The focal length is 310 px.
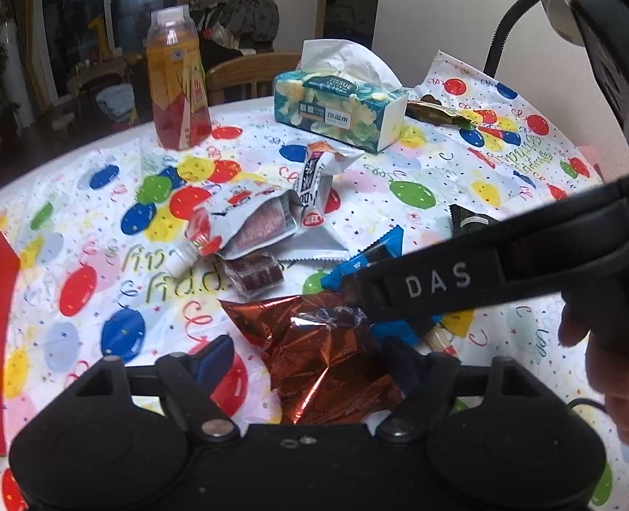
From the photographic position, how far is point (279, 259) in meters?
0.230

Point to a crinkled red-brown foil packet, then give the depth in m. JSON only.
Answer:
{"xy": [328, 359], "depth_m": 0.135}

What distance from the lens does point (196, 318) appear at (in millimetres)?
195

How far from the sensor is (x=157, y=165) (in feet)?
1.050

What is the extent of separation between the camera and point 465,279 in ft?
0.247

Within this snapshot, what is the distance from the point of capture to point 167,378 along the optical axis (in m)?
0.076

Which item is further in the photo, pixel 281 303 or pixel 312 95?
pixel 312 95

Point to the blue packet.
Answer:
[373,256]

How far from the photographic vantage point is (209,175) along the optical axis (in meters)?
0.308

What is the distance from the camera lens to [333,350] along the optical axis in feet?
0.452

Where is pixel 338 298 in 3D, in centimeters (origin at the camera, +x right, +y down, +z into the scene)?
(1.3, 2.4, 16.9)

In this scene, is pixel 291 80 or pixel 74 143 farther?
pixel 74 143

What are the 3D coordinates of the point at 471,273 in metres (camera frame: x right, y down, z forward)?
(0.042, 0.004, 0.073)

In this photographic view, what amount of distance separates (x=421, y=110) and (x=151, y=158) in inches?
16.65

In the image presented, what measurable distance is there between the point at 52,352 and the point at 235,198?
0.634 feet

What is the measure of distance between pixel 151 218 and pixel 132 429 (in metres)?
0.249

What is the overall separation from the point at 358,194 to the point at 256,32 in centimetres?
184.3

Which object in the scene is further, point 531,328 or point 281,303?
point 531,328

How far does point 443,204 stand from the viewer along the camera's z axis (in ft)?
0.994
